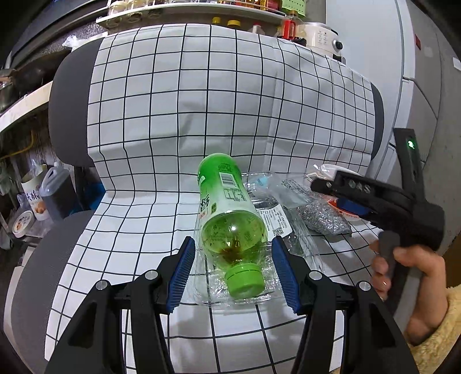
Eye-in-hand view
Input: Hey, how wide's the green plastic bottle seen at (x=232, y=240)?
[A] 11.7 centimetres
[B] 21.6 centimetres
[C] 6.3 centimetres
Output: C
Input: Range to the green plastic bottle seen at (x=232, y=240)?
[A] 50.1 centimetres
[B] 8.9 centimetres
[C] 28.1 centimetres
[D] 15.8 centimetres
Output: D
